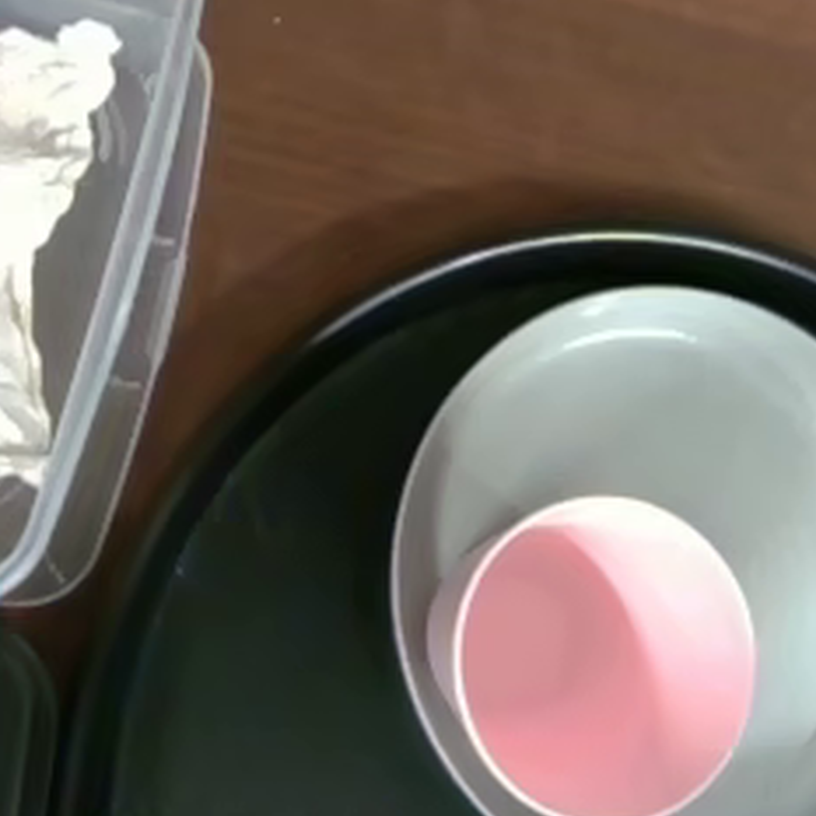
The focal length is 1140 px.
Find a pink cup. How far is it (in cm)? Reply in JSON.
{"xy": [586, 621], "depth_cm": 35.7}
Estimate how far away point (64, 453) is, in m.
0.33
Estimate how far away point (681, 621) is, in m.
0.37
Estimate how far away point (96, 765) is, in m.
0.32
